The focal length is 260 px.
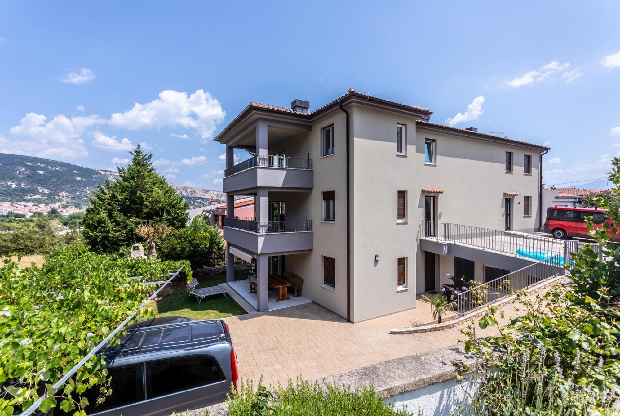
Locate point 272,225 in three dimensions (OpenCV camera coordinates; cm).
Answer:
(-217, 102, 1534)

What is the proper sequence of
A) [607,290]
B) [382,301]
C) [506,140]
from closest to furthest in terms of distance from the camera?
[607,290], [382,301], [506,140]

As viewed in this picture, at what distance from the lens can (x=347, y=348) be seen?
33.3 feet

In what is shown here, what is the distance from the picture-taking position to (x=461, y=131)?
17.6 metres

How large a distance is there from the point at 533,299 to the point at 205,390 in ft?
33.2

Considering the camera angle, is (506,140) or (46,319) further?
(506,140)

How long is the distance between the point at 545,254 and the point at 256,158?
15042 mm

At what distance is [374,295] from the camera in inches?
518

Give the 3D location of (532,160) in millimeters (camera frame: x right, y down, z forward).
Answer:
(18407, -3905, 21734)

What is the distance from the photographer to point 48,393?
2734mm

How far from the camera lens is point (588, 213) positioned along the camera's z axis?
61.0 ft

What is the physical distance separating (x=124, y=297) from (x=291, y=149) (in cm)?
1372

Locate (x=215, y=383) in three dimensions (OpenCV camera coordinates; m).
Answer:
(-1.96, 3.63, 5.43)

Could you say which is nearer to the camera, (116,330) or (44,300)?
(116,330)

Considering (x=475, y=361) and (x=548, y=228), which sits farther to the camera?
(x=548, y=228)

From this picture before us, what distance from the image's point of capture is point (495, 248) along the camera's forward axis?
46.4 ft

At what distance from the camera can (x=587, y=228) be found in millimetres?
4020

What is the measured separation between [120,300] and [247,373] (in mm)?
5229

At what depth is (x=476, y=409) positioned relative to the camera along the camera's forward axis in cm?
318

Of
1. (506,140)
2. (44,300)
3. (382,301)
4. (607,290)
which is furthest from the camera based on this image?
(506,140)

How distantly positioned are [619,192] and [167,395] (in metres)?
8.05

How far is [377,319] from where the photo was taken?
42.7 feet

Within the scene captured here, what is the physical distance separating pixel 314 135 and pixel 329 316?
9.78 metres
